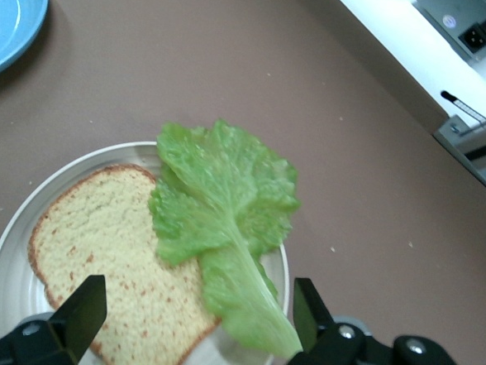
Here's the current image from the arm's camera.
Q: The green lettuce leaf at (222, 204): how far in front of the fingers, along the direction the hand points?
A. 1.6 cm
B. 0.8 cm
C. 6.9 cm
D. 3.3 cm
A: C
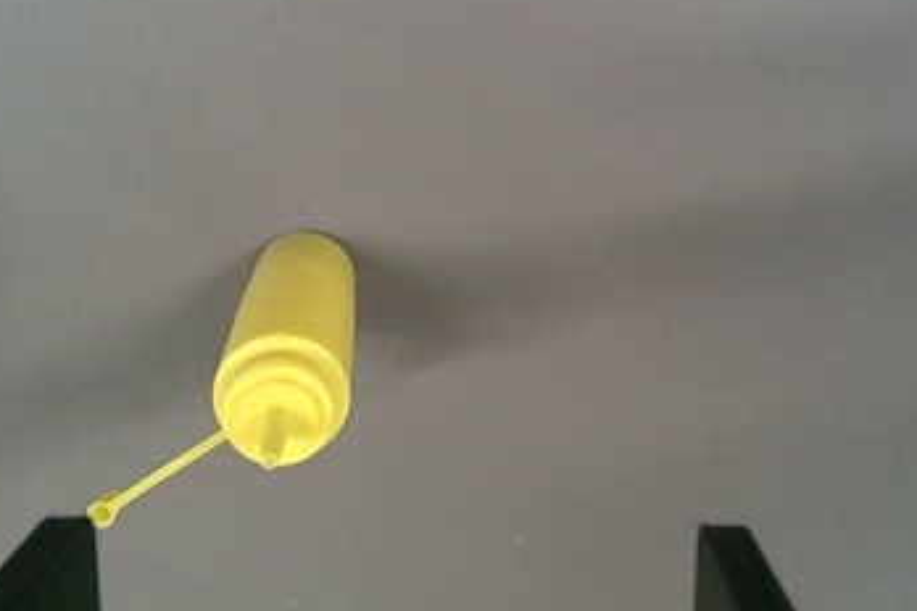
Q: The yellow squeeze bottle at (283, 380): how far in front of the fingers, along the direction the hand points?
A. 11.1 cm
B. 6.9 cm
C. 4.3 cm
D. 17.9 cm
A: D
